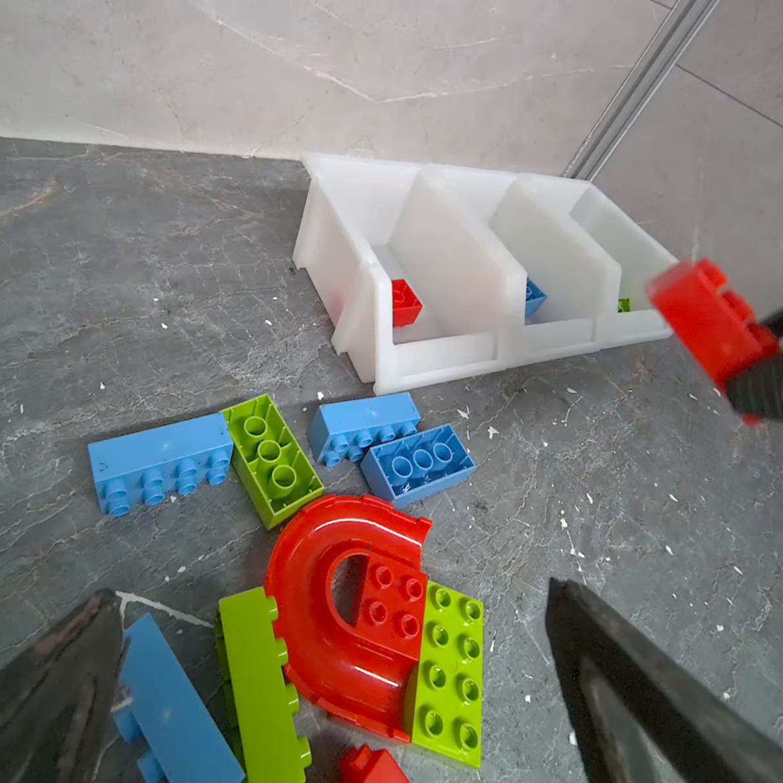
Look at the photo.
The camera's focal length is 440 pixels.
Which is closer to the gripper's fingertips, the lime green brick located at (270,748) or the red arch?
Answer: The lime green brick.
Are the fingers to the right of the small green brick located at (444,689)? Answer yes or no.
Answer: No.
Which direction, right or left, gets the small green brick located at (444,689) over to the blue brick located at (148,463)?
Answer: Left.
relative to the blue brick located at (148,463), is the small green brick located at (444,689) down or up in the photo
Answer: Down.
